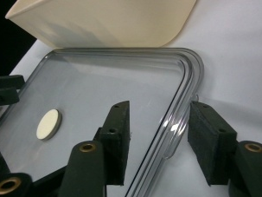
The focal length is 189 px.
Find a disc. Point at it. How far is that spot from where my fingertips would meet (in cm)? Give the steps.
Where the fingertips would meet: pixel (158, 115), depth ≈ 11.2 cm
Disc: pixel (48, 124), depth ≈ 20.2 cm
Ahead = object depth − fingertip depth = 20.2 − 11.2 = 9.0 cm
Right of the fingertips ≈ -11.1 cm
Down from the fingertips ≈ 1.5 cm
Total distance = √(ahead² + right² + down²) = √(9.0² + (-11.1)² + 1.5²) = 14.4 cm
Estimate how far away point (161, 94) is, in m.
0.141
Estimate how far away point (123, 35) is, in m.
0.169
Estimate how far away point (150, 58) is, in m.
0.167
